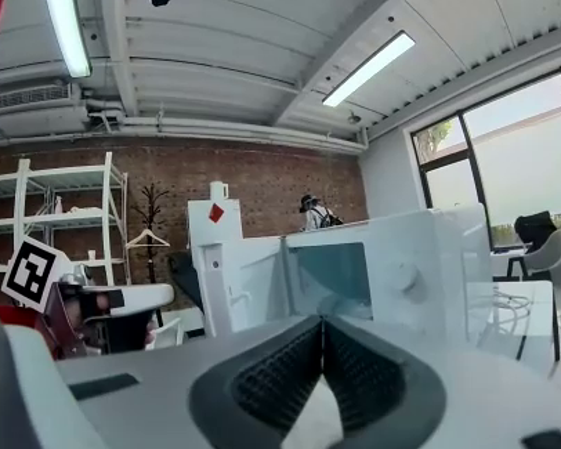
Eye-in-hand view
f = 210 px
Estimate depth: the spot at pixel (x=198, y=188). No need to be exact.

About 265 centimetres.

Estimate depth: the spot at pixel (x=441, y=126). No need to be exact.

About 242 centimetres.

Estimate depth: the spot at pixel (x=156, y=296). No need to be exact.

About 22 centimetres.

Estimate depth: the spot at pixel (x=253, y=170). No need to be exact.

About 295 centimetres.

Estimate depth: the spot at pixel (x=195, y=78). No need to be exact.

About 201 centimetres.

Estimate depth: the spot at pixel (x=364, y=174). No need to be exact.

About 367 centimetres.

